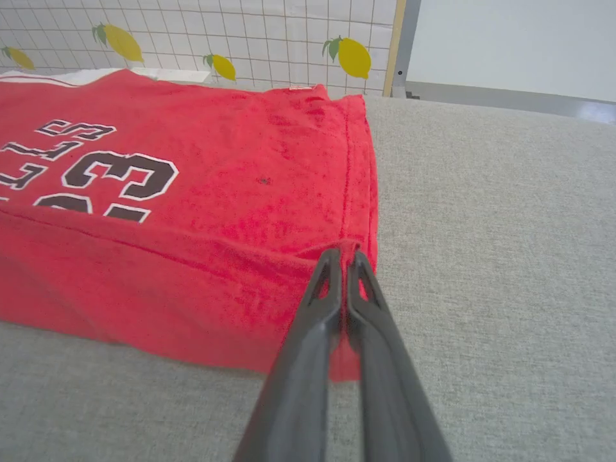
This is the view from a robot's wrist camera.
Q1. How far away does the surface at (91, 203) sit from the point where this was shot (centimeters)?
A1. 22.2 cm

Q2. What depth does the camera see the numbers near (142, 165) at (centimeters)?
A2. 24.7 cm

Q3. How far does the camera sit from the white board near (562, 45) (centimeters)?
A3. 79.4 cm

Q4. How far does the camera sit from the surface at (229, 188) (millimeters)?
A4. 228 mm

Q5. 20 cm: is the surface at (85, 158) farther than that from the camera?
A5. yes

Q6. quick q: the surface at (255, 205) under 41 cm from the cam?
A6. yes

